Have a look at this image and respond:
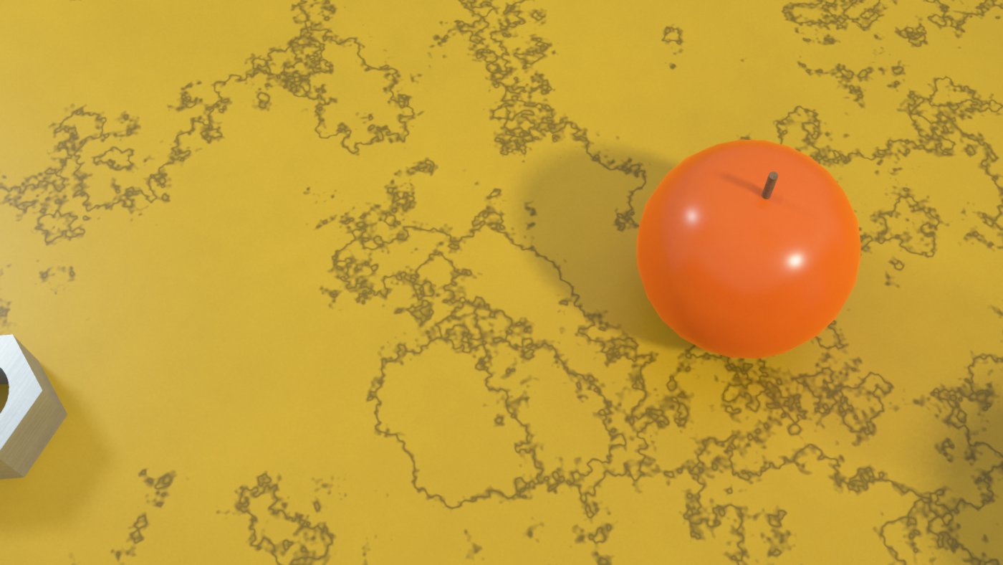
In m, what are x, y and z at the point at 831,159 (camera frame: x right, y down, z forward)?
(0.115, -0.043, 0.379)

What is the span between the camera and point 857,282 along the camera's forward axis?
1.169 ft

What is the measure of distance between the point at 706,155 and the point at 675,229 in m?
0.026

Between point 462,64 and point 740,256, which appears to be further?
point 462,64

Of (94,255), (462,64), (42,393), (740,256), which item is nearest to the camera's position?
(740,256)

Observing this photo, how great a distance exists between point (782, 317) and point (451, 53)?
168 mm

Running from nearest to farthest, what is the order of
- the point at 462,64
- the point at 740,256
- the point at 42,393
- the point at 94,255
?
1. the point at 740,256
2. the point at 42,393
3. the point at 94,255
4. the point at 462,64

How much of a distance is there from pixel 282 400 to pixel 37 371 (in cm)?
7.5

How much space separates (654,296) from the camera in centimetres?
32.2

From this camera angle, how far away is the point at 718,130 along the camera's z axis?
15.17 inches

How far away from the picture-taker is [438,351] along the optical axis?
34.8cm

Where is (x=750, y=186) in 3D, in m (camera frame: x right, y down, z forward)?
(0.069, -0.027, 0.303)

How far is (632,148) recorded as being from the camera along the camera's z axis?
15.06 inches

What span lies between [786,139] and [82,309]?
246 millimetres

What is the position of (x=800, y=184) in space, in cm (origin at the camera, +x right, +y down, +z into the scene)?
(8.4, -2.7, 30.5)

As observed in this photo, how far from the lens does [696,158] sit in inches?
12.59

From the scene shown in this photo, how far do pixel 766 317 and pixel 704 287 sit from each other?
1.9 centimetres

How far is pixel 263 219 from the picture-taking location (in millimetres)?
372

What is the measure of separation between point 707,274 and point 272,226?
15.2 centimetres

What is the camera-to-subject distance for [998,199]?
370mm

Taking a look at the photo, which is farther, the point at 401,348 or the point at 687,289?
the point at 401,348

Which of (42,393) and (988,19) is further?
(988,19)

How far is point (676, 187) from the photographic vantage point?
31.4 centimetres
